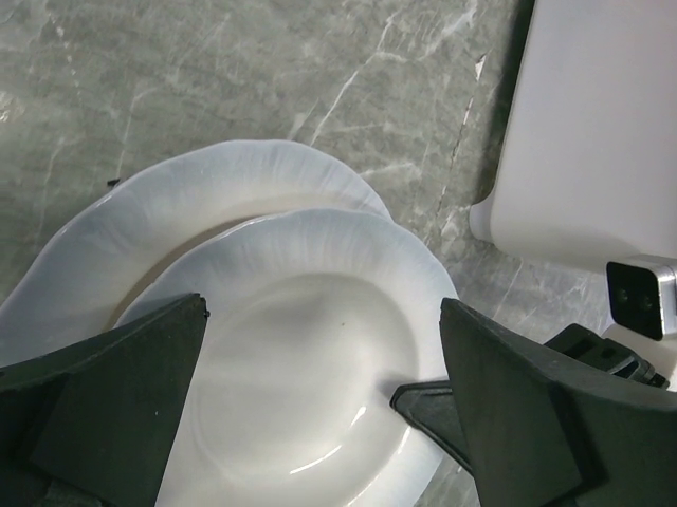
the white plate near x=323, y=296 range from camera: 193 millimeters.
